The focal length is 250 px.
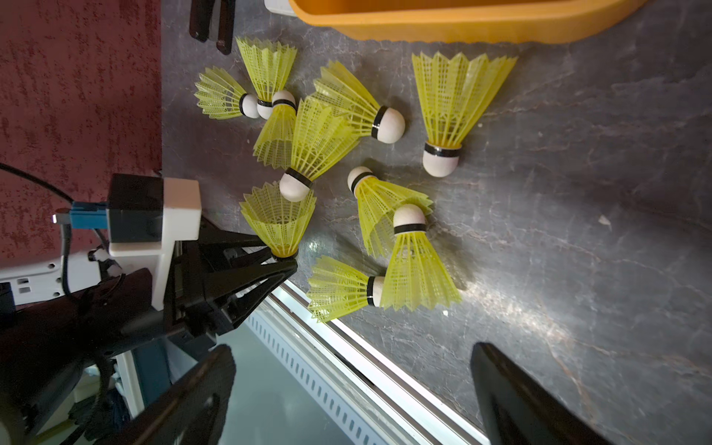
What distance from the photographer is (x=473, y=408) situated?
8.55 inches

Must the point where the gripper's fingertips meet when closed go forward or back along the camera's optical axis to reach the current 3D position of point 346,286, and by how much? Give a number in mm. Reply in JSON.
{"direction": "forward", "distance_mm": 146}

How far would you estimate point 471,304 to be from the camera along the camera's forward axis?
0.684 ft

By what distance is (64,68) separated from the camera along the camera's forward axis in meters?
0.462

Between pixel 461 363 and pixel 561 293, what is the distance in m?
0.098

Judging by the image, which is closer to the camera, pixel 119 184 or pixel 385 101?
pixel 119 184

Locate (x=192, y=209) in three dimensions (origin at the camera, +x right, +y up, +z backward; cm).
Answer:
(-10.1, 0.5, -15.8)

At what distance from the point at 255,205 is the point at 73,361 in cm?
14.9

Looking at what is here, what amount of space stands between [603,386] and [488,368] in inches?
6.08

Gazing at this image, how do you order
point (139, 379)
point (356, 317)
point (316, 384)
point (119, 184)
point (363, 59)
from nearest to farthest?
1. point (119, 184)
2. point (363, 59)
3. point (356, 317)
4. point (316, 384)
5. point (139, 379)

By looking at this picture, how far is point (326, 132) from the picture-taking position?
21.6 cm

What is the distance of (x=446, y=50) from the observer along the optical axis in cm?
19.7

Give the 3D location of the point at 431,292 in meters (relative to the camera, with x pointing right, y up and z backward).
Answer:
(0.057, -0.049, -0.177)

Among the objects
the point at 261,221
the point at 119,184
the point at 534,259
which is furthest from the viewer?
the point at 261,221

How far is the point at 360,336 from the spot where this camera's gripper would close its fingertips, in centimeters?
20.4

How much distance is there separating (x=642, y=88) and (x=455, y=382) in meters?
0.233

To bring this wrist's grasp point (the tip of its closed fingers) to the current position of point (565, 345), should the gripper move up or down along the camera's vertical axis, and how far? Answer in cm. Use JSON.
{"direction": "down", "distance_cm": 3.2}

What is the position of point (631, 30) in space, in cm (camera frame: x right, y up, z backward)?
(15.7, 9.8, -13.9)

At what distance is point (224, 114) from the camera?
1.100 ft

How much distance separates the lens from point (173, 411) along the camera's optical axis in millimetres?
66

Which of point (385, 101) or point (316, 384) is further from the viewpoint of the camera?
point (316, 384)

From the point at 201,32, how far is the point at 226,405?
1.354ft

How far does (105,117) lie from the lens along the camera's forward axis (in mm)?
523

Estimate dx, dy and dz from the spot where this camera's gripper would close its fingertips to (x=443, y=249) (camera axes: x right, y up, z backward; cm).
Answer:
(8.0, 2.5, -12.2)

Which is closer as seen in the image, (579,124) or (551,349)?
(579,124)

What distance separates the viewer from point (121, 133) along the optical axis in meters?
0.550

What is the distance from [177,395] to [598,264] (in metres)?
0.226
